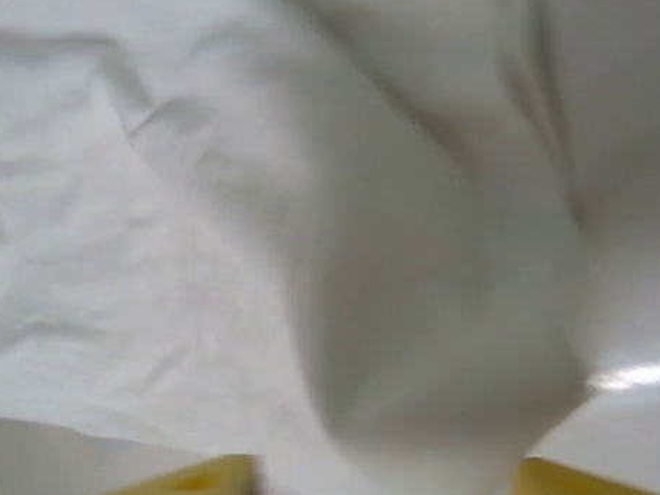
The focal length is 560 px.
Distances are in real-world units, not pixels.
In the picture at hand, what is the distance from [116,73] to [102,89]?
0.012m

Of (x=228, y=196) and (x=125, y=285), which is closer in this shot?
(x=228, y=196)

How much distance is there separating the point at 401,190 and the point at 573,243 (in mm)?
44

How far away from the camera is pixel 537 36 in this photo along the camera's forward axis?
0.393ft

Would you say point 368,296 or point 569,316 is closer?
point 569,316

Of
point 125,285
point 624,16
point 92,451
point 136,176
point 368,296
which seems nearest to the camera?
point 624,16

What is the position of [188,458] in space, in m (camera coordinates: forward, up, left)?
(0.297, -0.112, 0.075)

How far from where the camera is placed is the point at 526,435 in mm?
139

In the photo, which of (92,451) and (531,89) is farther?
(92,451)

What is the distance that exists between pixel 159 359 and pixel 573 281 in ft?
0.652

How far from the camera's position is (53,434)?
432mm

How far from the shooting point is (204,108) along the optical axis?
18.8 centimetres

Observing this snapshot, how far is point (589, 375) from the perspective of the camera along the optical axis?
0.135m

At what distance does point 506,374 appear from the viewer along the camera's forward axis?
0.454 feet

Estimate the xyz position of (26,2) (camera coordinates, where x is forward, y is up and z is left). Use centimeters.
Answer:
(24.9, 10.1, 12.5)

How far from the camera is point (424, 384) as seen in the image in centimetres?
14.7

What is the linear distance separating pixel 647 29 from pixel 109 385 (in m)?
0.285

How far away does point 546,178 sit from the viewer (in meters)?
0.124

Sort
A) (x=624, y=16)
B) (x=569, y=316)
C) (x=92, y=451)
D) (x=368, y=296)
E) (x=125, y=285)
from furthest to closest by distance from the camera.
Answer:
(x=92, y=451), (x=125, y=285), (x=368, y=296), (x=569, y=316), (x=624, y=16)

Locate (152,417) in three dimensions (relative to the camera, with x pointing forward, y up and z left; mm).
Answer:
(285, -85, 89)

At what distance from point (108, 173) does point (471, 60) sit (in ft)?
0.555

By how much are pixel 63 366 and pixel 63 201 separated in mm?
100

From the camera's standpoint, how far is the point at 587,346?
0.436 ft
